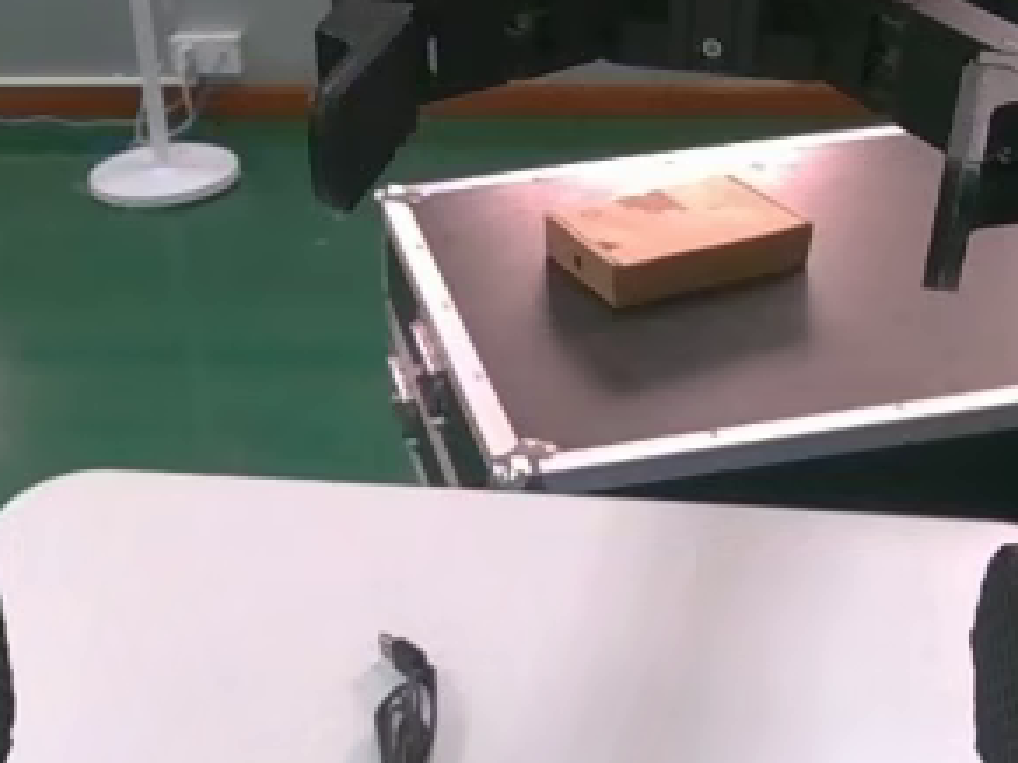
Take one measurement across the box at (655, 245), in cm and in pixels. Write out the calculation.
True size ≈ 26.2 cm
Edges: (557, 265), (797, 217)
Size in pixels = sqrt((797 - 557)^2 + (265 - 217)^2) = 245 px
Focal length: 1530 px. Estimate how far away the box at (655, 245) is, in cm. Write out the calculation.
Depth = focal length * true size / size in pixels = 1530 * 26.2 / 245 = 163.6 cm
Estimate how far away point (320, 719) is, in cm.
67.8
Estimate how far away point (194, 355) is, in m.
2.758
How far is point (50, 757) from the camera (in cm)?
65.7
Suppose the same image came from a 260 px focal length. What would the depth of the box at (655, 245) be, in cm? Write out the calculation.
Depth = focal length * true size / size in pixels = 260 * 26.2 / 245 = 27.8 cm
